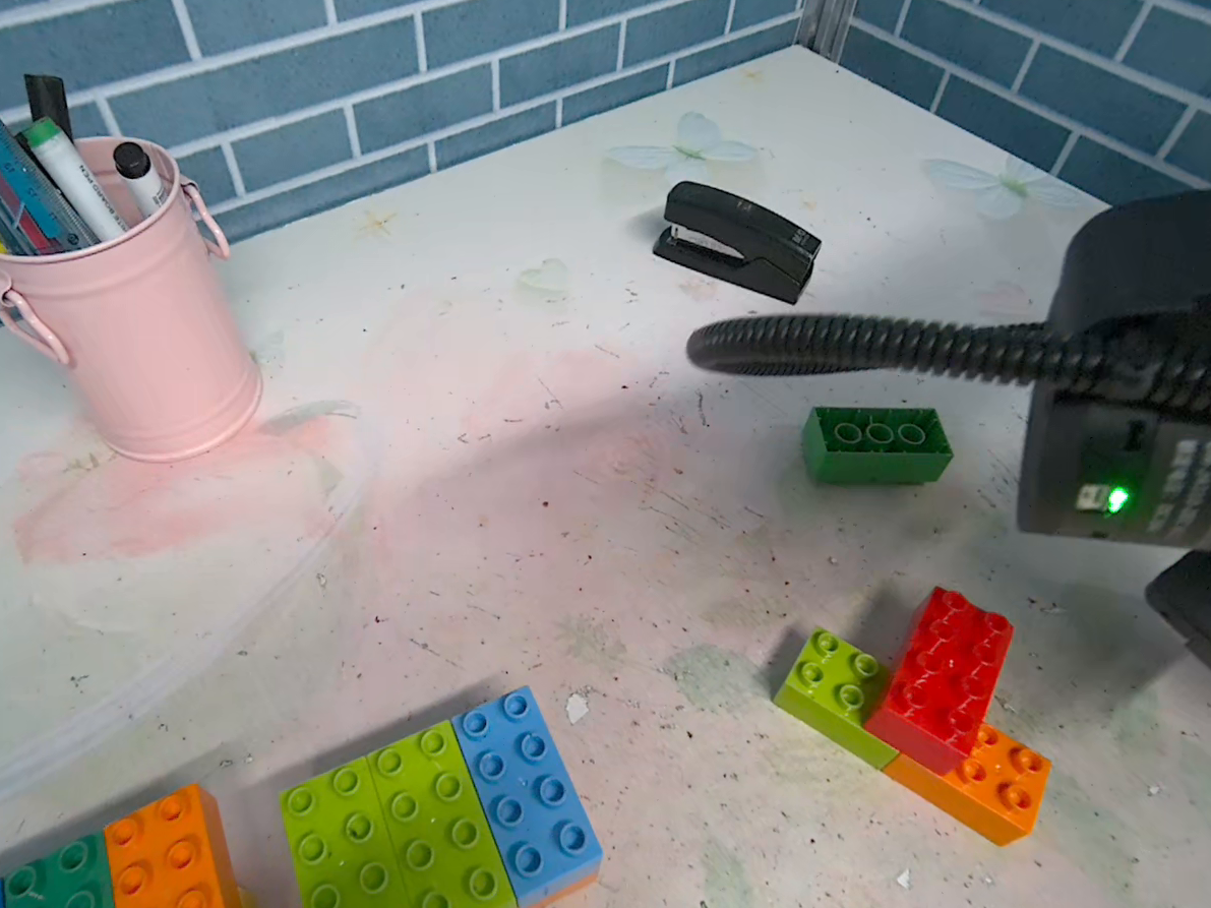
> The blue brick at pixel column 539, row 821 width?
Around 3.0 centimeters, I'd say.
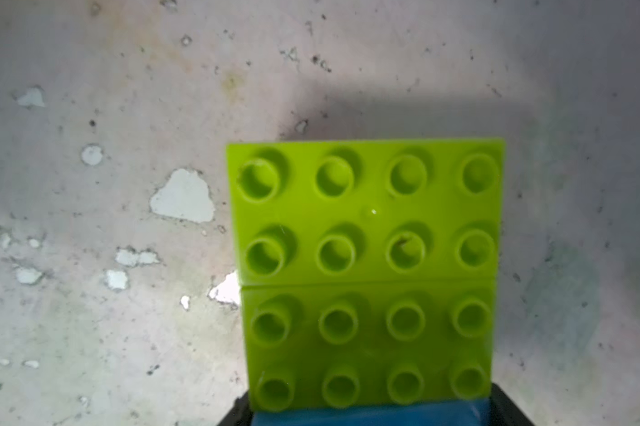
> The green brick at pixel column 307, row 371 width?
Around 3.0 centimeters, I'd say.
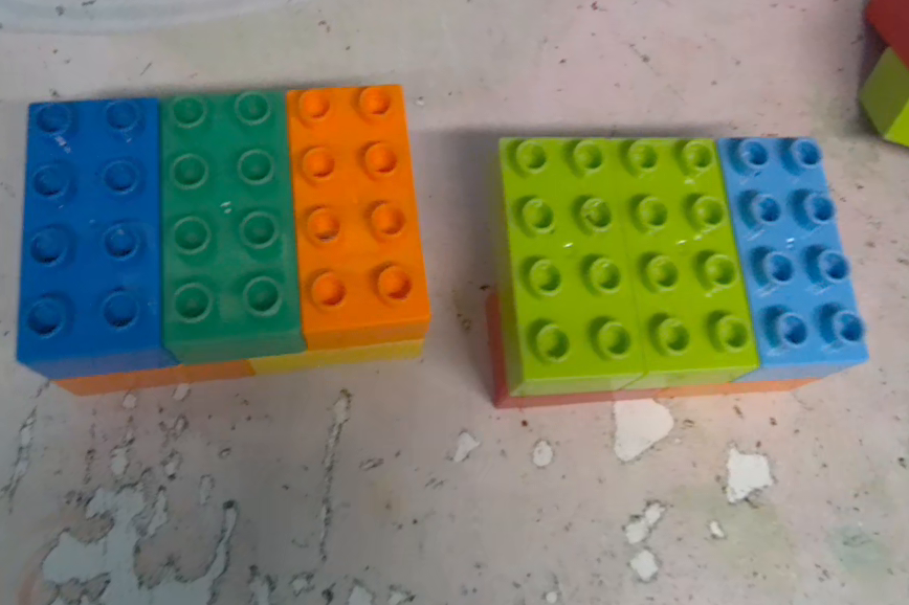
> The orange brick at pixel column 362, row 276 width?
Around 3.0 centimeters, I'd say.
